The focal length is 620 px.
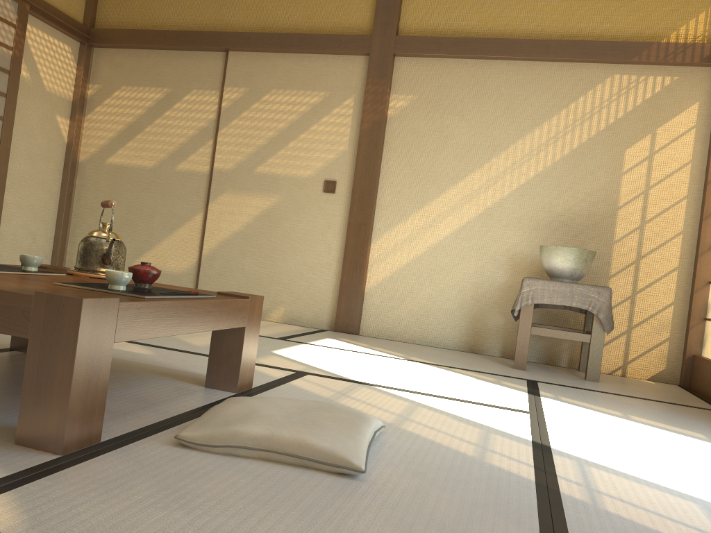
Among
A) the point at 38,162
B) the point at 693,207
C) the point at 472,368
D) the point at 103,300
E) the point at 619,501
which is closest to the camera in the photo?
the point at 103,300

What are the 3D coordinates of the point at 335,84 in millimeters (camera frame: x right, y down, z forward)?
(-161, -1483, 5010)

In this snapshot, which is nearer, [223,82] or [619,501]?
[619,501]

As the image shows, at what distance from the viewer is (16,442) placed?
1.39m

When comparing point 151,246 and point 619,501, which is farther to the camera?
point 151,246

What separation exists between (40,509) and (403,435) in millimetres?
1088

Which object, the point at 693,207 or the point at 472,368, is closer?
the point at 472,368

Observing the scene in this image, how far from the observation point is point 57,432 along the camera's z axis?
136 centimetres

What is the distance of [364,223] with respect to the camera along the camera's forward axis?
190 inches

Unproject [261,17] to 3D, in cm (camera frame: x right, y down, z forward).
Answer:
(-79, -210, 520)

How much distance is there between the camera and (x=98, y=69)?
563 centimetres

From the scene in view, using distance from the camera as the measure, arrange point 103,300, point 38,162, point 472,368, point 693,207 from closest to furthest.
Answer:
point 103,300
point 472,368
point 693,207
point 38,162

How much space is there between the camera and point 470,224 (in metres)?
4.68

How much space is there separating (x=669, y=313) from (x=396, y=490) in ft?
11.7

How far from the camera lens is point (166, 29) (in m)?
5.43

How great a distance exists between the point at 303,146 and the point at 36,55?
7.73ft

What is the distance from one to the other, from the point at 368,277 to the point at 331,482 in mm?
3491

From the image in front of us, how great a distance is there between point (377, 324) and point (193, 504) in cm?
368

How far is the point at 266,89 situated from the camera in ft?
16.9

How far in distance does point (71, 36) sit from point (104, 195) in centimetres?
141

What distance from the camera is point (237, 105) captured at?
17.2ft

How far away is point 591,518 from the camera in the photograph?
139 cm

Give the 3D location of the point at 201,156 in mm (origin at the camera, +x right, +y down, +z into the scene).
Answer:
(-1330, -952, 5325)
